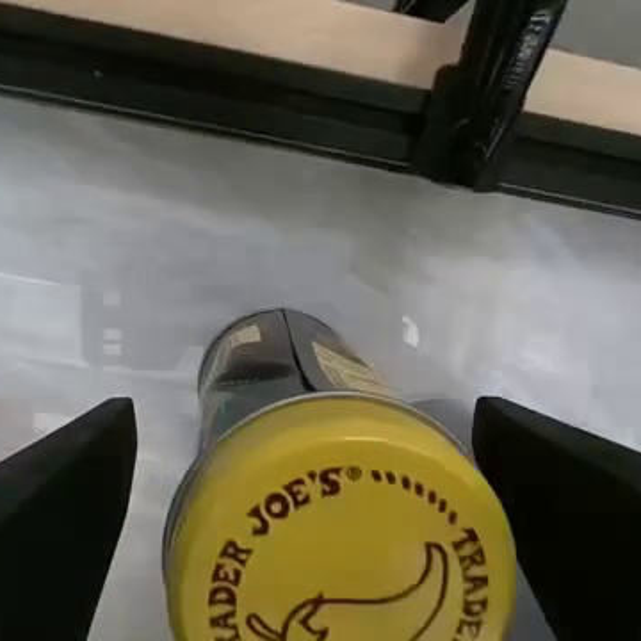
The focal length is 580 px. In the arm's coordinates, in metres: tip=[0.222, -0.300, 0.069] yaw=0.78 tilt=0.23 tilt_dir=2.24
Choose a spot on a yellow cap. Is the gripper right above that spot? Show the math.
Yellow cap: pixel (342, 540)
Spot straight below the gripper: (314, 420)
Offset right in the picture: about -0.001 m
Offset up in the picture: about -0.004 m
Picture right, in the arm's axes = (cos(yaw), sin(yaw)) = (cos(0.78), sin(0.78)) = (0.711, 0.703)
Picture up, in the arm's axes = (-sin(yaw), cos(yaw)) = (-0.703, 0.711)
Move = offset right * picture right + offset up * picture up = -0.001 * (0.711, 0.703) + (-0.004) * (-0.703, 0.711) = (0.002, -0.004) m
New position = tip + move = (0.222, -0.300) + (0.002, -0.004) = (0.224, -0.304) m
Length of the move = sqrt(0.002^2 + (-0.004)^2) = 0.004 m
Lined up (within 0.02 m)? 0.004 < 0.02, so yes
